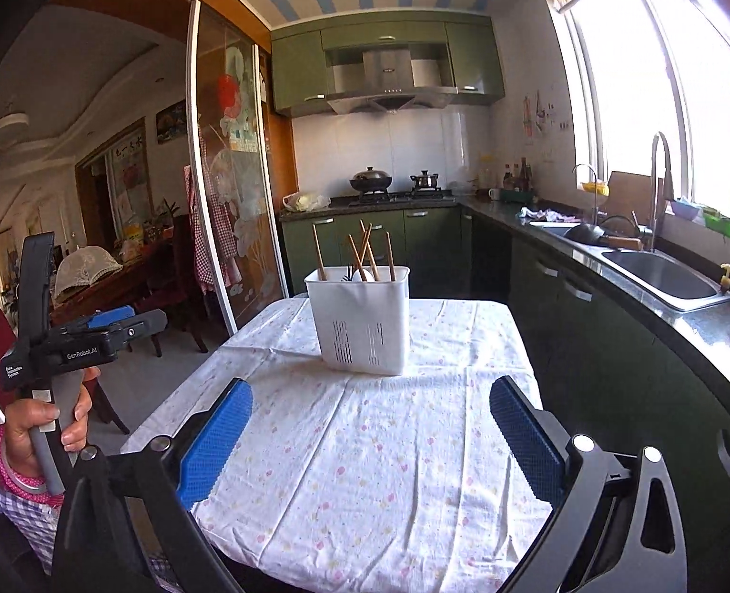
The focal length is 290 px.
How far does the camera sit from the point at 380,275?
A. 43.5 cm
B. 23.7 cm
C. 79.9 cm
A
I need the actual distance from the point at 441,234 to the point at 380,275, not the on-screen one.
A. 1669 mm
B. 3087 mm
A
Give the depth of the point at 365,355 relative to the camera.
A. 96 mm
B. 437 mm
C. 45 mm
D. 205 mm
B
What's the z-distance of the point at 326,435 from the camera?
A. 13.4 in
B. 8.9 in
A
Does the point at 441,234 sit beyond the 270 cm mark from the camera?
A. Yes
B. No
B
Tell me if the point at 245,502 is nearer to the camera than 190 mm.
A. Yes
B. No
B
